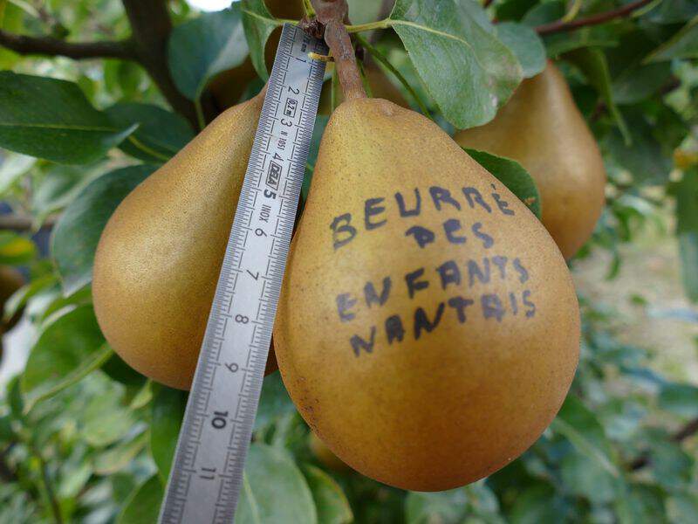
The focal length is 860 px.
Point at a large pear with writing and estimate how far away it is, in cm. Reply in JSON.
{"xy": [421, 306], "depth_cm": 20.3}
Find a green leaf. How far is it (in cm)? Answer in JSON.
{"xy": [90, 224], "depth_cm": 29.1}
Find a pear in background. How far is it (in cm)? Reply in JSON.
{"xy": [550, 155], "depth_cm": 29.2}
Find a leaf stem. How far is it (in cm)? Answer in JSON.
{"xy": [394, 72], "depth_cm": 25.7}
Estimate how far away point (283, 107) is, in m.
0.239
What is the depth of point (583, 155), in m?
0.296
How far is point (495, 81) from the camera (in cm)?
24.6
